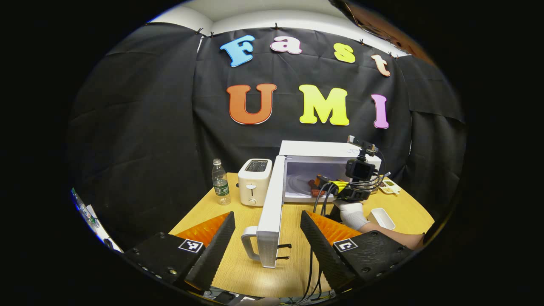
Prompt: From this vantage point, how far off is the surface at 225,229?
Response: 10.5 cm

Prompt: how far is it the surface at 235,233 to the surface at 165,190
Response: 63.1 cm

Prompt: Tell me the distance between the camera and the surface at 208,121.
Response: 81.0 cm

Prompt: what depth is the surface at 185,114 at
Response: 72.0 cm

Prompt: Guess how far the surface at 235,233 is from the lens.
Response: 38.2 cm

